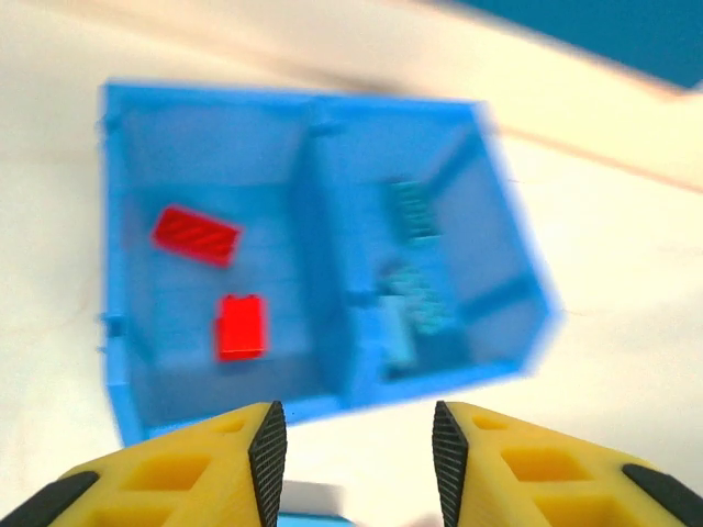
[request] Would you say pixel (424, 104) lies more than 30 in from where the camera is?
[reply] No
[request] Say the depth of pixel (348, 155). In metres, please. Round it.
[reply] 0.40 m
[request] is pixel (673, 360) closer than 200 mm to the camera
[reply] No
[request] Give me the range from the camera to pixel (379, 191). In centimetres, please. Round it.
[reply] 45 cm
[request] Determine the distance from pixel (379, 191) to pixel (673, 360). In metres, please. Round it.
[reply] 0.40 m
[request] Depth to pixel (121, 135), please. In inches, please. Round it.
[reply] 11 in
